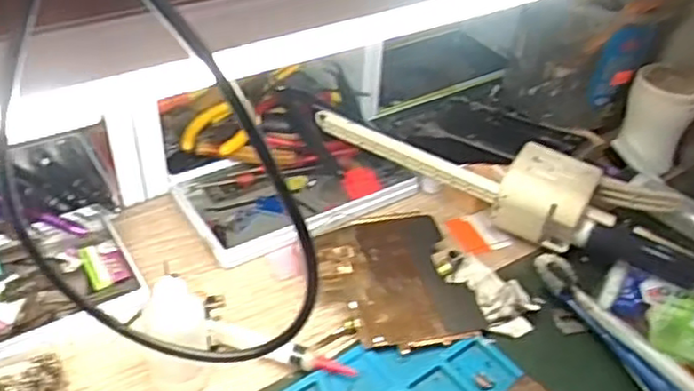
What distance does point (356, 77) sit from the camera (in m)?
0.59

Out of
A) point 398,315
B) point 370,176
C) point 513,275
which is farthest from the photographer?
point 370,176

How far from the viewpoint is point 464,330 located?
0.44 metres

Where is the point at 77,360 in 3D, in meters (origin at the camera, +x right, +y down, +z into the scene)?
(-0.164, 0.101, 0.415)

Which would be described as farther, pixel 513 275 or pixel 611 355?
pixel 513 275

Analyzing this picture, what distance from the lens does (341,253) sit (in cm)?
47.8

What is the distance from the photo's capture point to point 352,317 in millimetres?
444

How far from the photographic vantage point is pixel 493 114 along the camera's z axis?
64.0cm

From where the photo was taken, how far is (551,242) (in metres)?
0.51

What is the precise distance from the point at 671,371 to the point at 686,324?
0.04 metres

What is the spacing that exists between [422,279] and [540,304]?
0.262ft

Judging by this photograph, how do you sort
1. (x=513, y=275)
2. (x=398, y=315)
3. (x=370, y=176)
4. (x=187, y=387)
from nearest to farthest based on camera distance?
(x=187, y=387) < (x=398, y=315) < (x=513, y=275) < (x=370, y=176)

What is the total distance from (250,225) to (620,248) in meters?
0.27

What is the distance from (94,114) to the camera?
1.545 feet

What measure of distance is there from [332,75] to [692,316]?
0.35 meters

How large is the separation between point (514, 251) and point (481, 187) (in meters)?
0.06

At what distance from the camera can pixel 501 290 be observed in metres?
0.47

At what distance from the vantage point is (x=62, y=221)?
48.4 centimetres

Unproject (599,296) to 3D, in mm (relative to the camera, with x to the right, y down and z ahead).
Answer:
(171, 69, 470)

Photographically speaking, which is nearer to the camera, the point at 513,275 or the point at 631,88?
the point at 513,275

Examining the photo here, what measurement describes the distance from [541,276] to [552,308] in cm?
2.2

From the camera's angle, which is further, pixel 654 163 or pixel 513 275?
pixel 654 163

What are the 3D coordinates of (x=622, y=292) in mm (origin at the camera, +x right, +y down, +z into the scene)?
(185, 65, 464)
